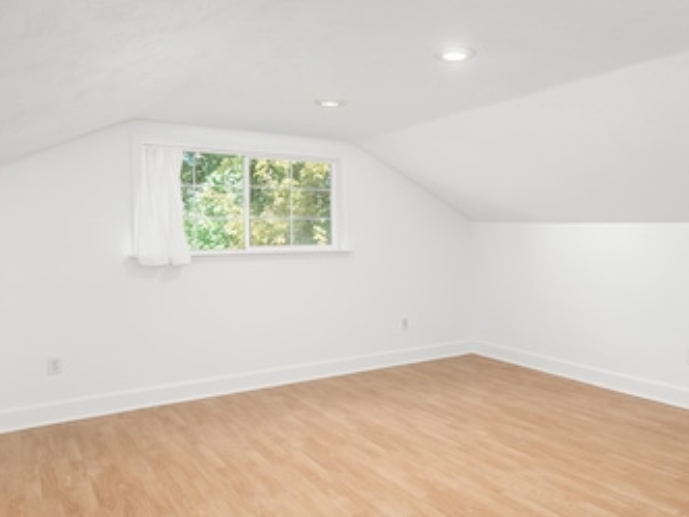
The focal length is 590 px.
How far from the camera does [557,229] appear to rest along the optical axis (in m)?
4.93

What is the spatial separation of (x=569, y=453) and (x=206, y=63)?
111 inches

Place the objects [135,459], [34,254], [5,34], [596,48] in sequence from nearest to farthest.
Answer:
[5,34] → [596,48] → [135,459] → [34,254]

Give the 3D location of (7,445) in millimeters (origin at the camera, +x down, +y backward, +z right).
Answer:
(1106, -4110, -1937)

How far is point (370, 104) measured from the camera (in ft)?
12.7

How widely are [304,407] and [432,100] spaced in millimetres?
2376

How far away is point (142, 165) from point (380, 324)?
2.40 metres

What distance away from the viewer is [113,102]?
3.22 metres

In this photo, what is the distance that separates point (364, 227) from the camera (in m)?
5.53

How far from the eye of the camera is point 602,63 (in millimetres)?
2674

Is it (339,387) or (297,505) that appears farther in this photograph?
(339,387)

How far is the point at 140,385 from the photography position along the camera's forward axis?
474 cm

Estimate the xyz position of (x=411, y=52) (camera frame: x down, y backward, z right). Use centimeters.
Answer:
(-97, -273, 33)

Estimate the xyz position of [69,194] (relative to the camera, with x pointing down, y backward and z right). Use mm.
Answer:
(-450, -4499, -1789)

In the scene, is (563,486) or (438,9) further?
(563,486)

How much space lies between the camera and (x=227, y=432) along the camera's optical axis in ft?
13.2

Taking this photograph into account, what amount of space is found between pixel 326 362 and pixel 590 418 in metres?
2.38

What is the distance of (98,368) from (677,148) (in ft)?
13.5

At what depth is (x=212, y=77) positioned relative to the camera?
3.34m

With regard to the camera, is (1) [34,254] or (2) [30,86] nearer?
(2) [30,86]

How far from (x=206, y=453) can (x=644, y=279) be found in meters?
3.20

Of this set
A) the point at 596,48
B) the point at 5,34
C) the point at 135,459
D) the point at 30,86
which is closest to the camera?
the point at 5,34

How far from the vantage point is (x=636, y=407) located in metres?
3.93
